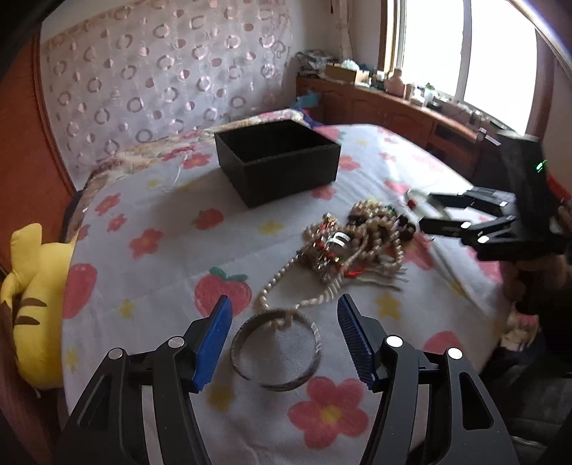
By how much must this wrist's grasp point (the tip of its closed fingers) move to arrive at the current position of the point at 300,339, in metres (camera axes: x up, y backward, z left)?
(-0.036, -0.019, -0.011)

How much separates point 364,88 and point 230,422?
1.947 m

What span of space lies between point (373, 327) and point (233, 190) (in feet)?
0.786

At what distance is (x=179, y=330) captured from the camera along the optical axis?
0.150 m

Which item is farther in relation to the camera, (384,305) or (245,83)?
(245,83)

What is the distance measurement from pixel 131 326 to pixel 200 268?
0.283ft

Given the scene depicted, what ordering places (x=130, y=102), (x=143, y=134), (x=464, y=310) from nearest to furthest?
(x=464, y=310) → (x=130, y=102) → (x=143, y=134)

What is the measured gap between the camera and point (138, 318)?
15.2 cm

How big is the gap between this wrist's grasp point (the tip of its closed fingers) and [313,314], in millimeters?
45

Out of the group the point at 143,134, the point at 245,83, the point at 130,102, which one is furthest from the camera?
the point at 245,83

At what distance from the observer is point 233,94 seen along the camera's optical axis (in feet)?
5.496

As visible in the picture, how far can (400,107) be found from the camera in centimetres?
111.6

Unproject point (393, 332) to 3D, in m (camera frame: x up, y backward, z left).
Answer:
(-0.071, -0.150, -0.086)

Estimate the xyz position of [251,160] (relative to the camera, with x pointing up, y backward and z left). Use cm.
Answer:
(12.8, -32.0, 5.3)

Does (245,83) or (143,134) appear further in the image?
(245,83)

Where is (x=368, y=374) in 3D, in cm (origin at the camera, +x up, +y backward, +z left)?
(-4.5, -6.2, -2.8)

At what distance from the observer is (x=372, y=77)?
1.402 metres

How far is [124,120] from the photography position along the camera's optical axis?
128.4cm

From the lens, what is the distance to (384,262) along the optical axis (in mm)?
194

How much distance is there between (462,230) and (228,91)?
2145mm

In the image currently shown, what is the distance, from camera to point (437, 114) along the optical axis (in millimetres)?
1008

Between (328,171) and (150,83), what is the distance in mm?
1952

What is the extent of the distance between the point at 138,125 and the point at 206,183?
1878 mm

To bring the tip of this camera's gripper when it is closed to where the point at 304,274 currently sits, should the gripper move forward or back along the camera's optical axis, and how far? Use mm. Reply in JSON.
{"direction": "forward", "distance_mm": 58}

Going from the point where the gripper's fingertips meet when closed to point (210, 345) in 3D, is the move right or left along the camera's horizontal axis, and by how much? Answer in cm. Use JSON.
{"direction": "left", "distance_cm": 2.9}

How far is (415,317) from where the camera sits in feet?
0.515
